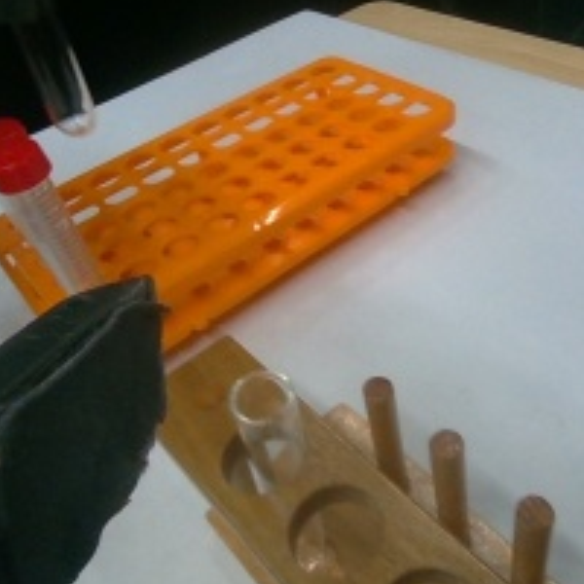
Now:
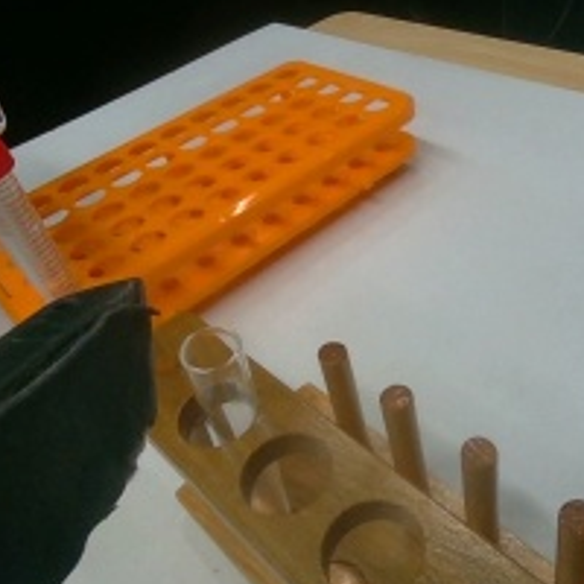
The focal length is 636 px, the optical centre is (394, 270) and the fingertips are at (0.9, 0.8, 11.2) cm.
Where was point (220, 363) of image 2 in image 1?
[273, 410]
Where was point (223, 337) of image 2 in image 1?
[278, 381]
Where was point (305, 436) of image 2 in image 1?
[351, 487]
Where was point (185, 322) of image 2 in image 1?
[231, 355]
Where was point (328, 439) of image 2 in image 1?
[377, 493]
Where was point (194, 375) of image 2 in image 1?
[244, 423]
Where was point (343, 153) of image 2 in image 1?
[381, 158]
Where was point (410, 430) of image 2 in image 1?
[459, 480]
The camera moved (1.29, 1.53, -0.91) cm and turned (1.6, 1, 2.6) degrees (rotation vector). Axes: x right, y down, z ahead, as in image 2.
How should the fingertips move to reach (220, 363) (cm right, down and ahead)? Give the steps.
In image 1: (273, 410)
Lens distortion: small
Without the rotation = (273, 410) rotated by (-1.6, -1, -2.6) degrees = (268, 435)
Disparity in y = 435 − 363 = 72 px
Pixels from centre = 435 − 270 = 165 px
Depth = (focal length × move down − pixels from centre × move ahead) ÷ disparity = (636 × 1.53 − 165 × (-0.91)) ÷ 72 = (973.08 − (-150.15)) ÷ 72 = 1123.23 ÷ 72 = 15.6 cm
Right of the camera = (x − centre x) × depth ÷ focal length = (220 − 394) × 15.6 ÷ 636 = -4.3 cm
Down from the camera = (y − centre y) × depth ÷ focal length = (363 − 270) × 15.6 ÷ 636 = 2.3 cm
From the fingertips = (right, down, depth) − fingertips = (-4.3, 2.3, 15.6) − (0.9, 0.8, 11.2) = (-5.2, 1.5, 4.4) cm
Would the fingertips close on that exact spot? no
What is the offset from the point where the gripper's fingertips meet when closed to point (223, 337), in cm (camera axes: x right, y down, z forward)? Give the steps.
In image 1: (278, 381)
Lens distortion: small
Without the rotation = (278, 381) rotated by (-1.6, -1, -2.6) degrees = (271, 405)
Disparity in y = 405 − 337 = 68 px
Pixels from centre = 405 − 270 = 135 px
Depth = (focal length × move down − pixels from centre × move ahead) ÷ disparity = (636 × 1.53 − 135 × (-0.91)) ÷ 68 = (973.08 − (-122.85)) ÷ 68 = 1095.93 ÷ 68 = 16.1 cm
Right of the camera = (x − centre x) × depth ÷ focal length = (223 − 394) × 16.1 ÷ 636 = -4.3 cm
Down from the camera = (y − centre y) × depth ÷ focal length = (337 − 270) × 16.1 ÷ 636 = 1.7 cm
From the fingertips = (right, down, depth) − fingertips = (-4.3, 1.7, 16.1) − (0.9, 0.8, 11.2) = (-5.2, 0.9, 4.9) cm
Would the fingertips close on that exact spot? no
